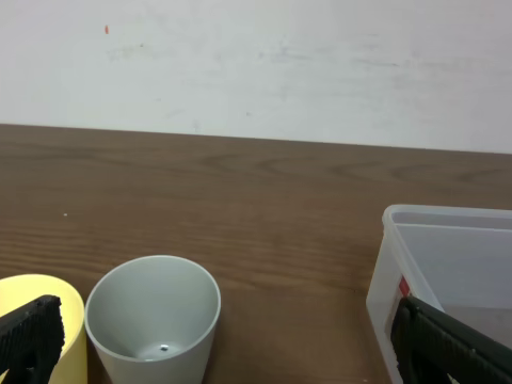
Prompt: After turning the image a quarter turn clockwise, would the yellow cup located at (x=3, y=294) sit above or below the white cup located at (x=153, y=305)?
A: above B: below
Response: A

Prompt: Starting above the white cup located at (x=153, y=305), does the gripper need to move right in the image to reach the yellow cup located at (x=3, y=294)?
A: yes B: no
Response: B

